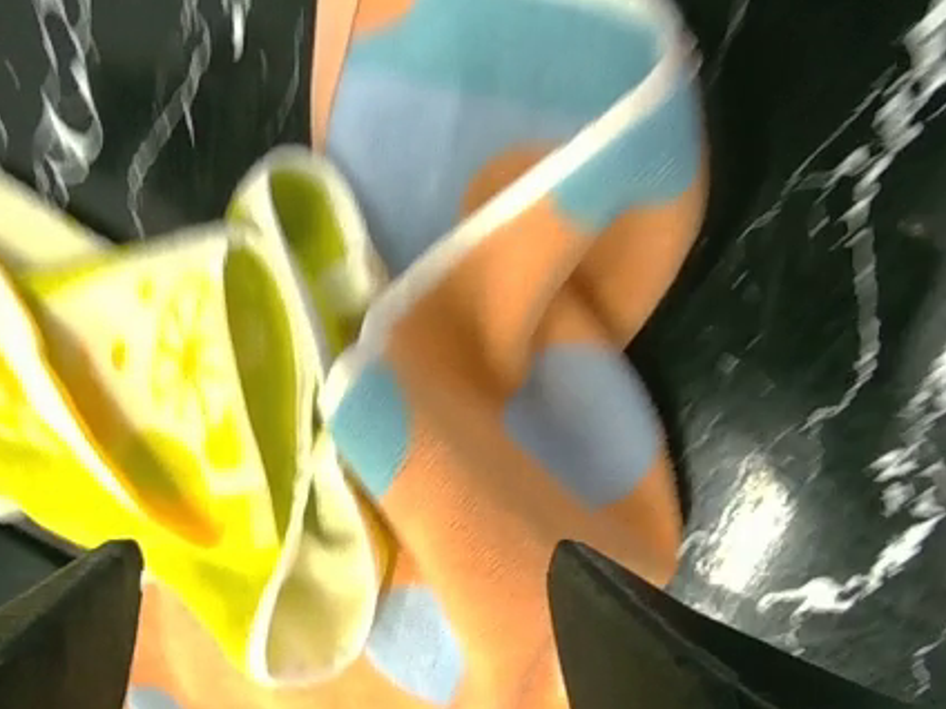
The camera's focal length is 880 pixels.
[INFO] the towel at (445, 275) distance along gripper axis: 0.090 m
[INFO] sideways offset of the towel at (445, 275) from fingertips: right 0.025 m
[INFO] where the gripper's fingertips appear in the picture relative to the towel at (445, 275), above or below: below
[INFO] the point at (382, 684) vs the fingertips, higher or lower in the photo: lower
